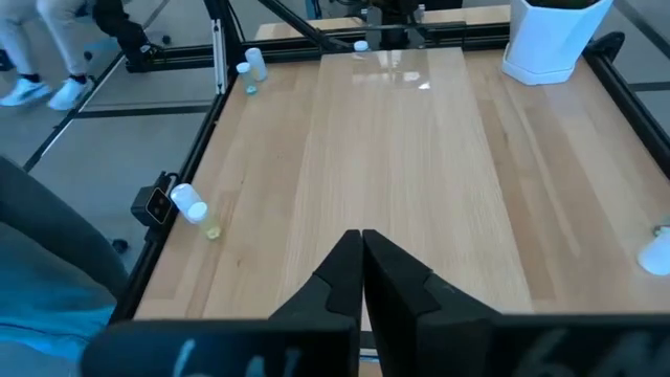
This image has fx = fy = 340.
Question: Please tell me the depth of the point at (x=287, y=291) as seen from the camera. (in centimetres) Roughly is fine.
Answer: 28 centimetres

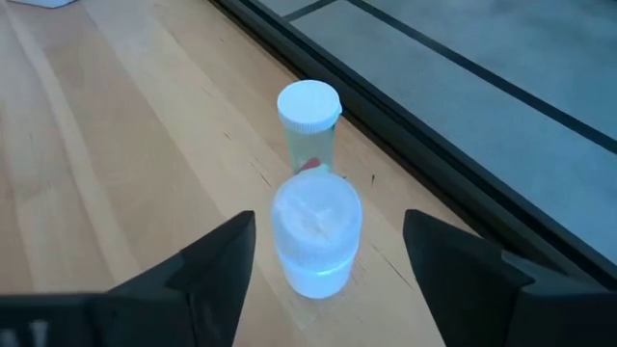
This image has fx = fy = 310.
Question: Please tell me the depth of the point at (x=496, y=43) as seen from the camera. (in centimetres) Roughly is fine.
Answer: 160 centimetres

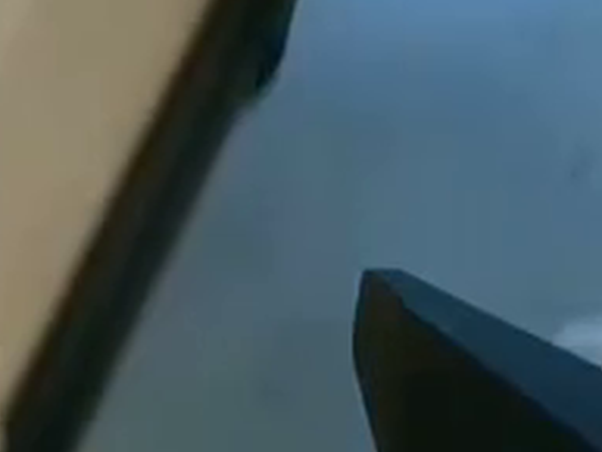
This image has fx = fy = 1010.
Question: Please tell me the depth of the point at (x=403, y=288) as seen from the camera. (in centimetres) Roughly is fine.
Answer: 10 centimetres

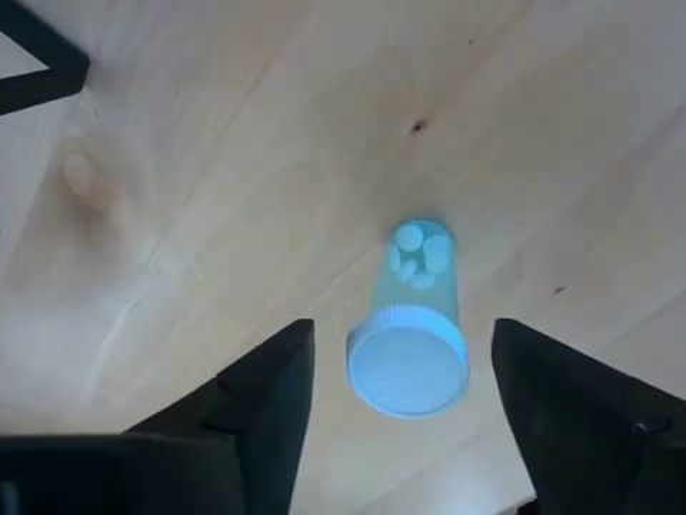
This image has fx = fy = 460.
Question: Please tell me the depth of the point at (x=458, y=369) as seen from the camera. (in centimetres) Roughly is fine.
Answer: 10 centimetres

